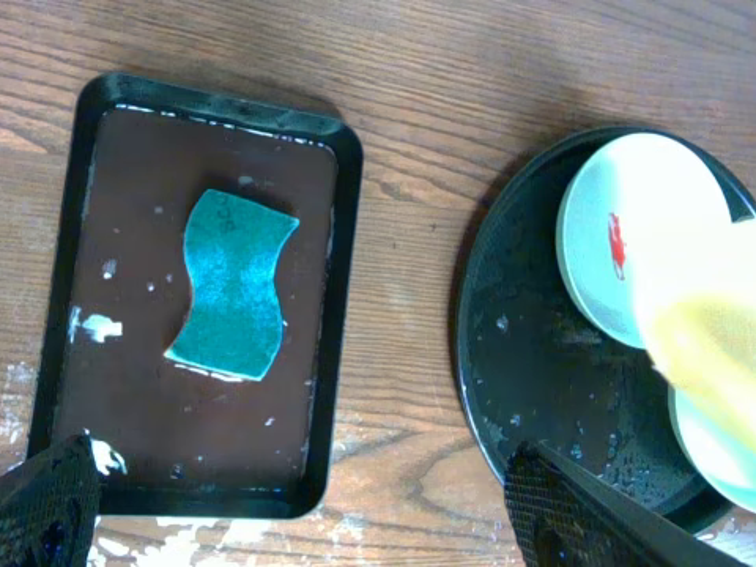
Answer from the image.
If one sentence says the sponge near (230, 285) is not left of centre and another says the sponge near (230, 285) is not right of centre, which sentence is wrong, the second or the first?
the first
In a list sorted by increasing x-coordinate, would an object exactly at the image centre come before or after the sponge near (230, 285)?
after
